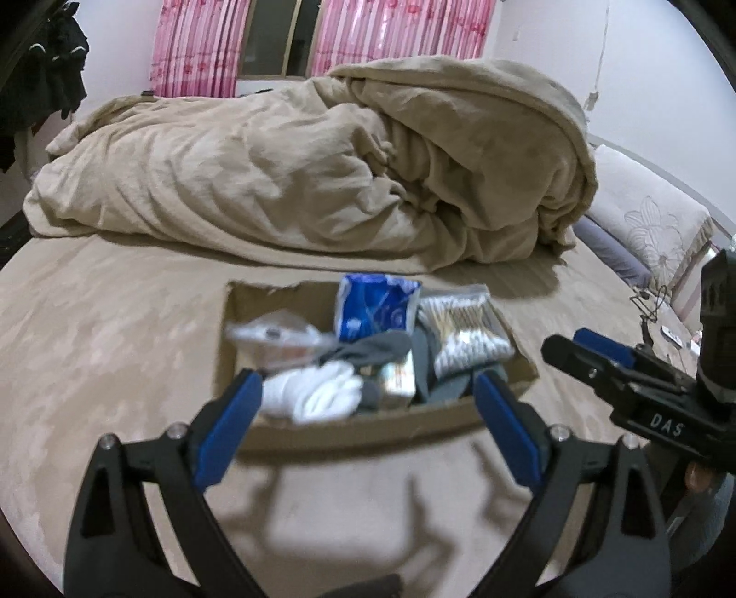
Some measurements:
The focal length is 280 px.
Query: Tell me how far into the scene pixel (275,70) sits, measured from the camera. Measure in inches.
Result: It's roughly 74.1 inches from the lens.
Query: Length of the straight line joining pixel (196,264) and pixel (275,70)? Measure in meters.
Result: Somewhere around 2.652 meters.
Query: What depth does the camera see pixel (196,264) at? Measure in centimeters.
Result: Around 32.3 centimeters.
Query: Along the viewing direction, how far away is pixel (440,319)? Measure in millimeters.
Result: The camera is 238 millimeters from pixel (440,319).
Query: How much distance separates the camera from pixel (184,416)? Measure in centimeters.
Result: I'd estimate 17.5 centimeters.
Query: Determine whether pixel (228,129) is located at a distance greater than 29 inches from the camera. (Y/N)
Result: N
